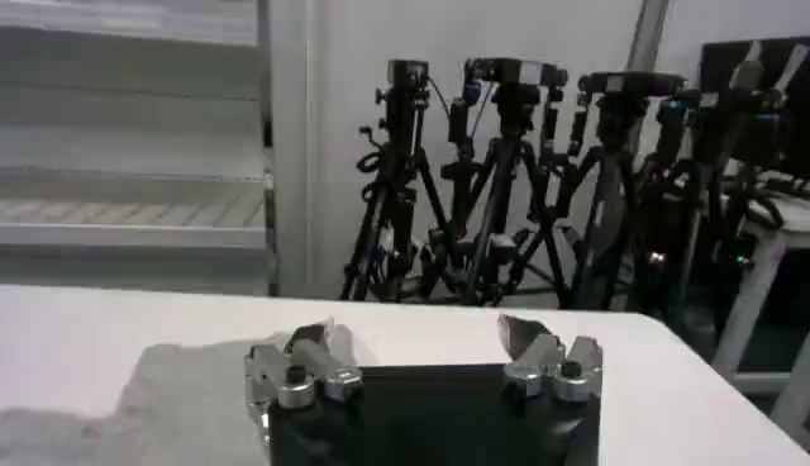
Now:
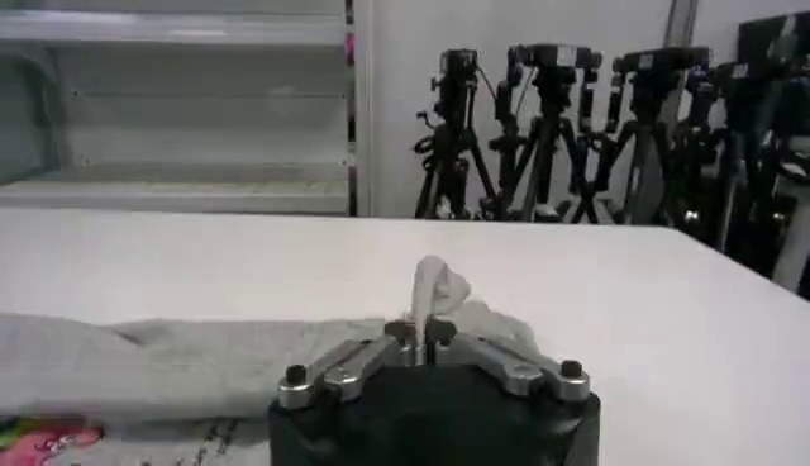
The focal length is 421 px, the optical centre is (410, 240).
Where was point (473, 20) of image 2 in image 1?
[429, 21]
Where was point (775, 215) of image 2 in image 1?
[739, 259]
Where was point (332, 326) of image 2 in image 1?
out of view
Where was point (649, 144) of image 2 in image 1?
[614, 173]
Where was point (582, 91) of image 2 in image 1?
[546, 111]
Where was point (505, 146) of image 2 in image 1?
[459, 173]
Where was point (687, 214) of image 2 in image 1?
[653, 256]
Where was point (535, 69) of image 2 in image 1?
[495, 84]
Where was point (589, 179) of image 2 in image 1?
[549, 204]
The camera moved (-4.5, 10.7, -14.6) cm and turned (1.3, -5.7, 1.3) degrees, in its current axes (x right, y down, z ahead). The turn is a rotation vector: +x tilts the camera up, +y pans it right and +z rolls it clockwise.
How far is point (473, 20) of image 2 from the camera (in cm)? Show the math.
Same point in image 1: (429, 21)
Lens distortion: small
Without the rotation = (429, 21) rotated by (-1.3, 5.7, -1.3) degrees = (466, 30)
Disparity in y = 30 − 20 = 10 px
Pixels from centre = 30 − 240 = -210 px
Depth = (focal length × move down − pixels from centre × move ahead) ÷ disparity = (421 × 10.7 − (-210) × (-14.6)) ÷ 10 = (4504.7 − 3066) ÷ 10 = 1438.7 ÷ 10 = 143.9 cm
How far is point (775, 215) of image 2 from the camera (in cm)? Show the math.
Same point in image 1: (739, 259)
Lens distortion: small
Without the rotation = (739, 259) rotated by (-1.3, 5.7, -1.3) degrees = (813, 262)
Disparity in y = 262 − 215 = 47 px
Pixels from centre = 262 − 240 = 22 px
Depth = (focal length × move down − pixels from centre × move ahead) ÷ disparity = (421 × 10.7 − 22 × (-14.6)) ÷ 47 = (4504.7 − (-321.2)) ÷ 47 = 4825.9 ÷ 47 = 102.7 cm
